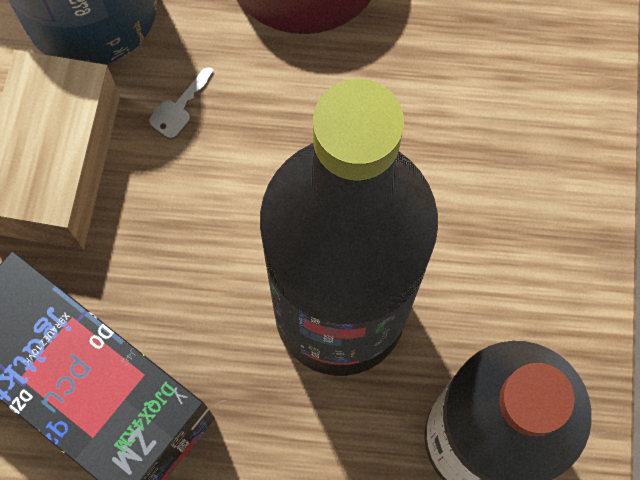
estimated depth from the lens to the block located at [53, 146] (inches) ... 25.4
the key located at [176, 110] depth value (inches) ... 27.5
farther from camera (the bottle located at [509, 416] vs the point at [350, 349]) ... point at [350, 349]
